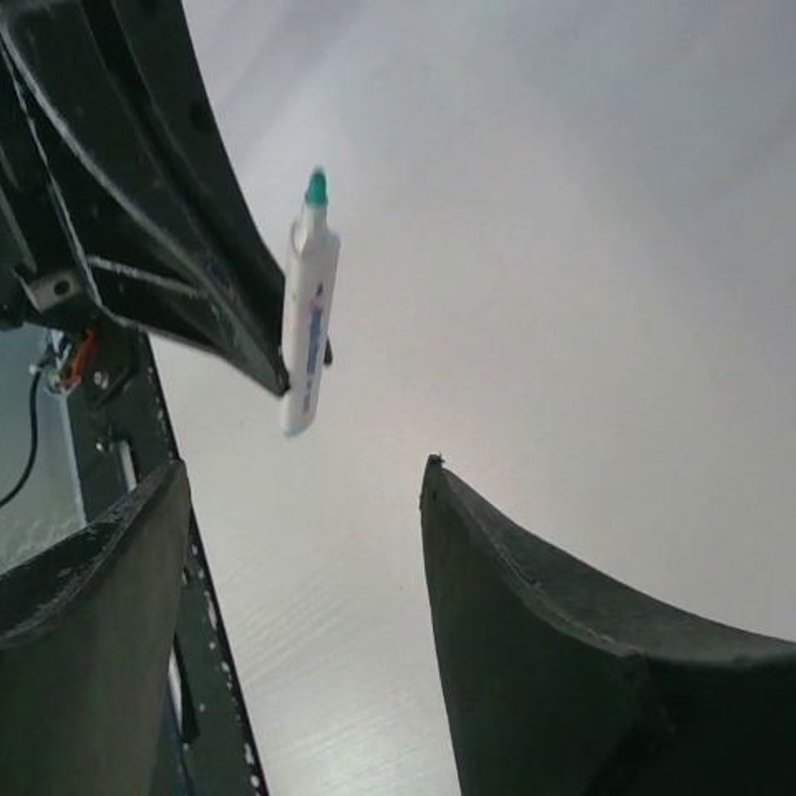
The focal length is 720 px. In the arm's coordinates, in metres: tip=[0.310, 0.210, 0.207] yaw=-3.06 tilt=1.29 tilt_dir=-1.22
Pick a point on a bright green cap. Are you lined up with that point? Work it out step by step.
Bright green cap: at (314, 199)
Going straight down, the gripper lands at: (642, 542)
Gap right in the image ≈ 0.010 m, after correcting for the viewing angle (in raw pixels, the point is left of the landing spot)
Gap up in the image ≈ 0.059 m
Image right, in the arm's axes = (cos(yaw), sin(yaw)) = (cos(-3.06), sin(-3.06)) = (-0.997, -0.082)
Image up, in the arm's axes = (-sin(yaw), cos(yaw)) = (0.082, -0.997)
Move = gap right * image right + gap up * image up = 0.010 * (-0.997, -0.082) + 0.059 * (0.082, -0.997) = (-0.005, -0.060) m
New position = tip + move = (0.310, 0.210) + (-0.005, -0.060) = (0.305, 0.150) m
Distance to move = sqrt((-0.005)^2 + (-0.060)^2) = 0.060 m
Lined up (within 0.02 m)? 0.060 >= 0.02, so no
